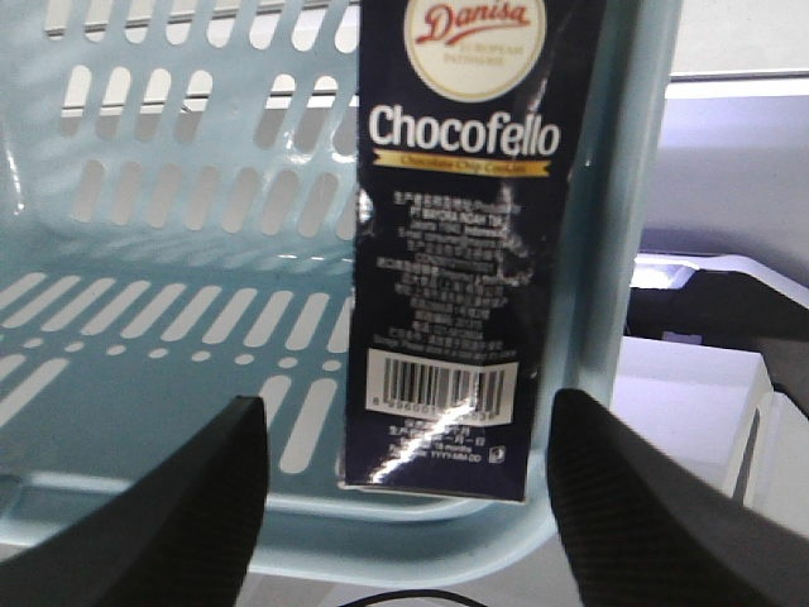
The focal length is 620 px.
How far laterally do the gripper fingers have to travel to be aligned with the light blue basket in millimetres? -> left 111 millimeters
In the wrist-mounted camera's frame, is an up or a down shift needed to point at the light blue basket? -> up
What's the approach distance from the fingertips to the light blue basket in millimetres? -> 212 millimeters
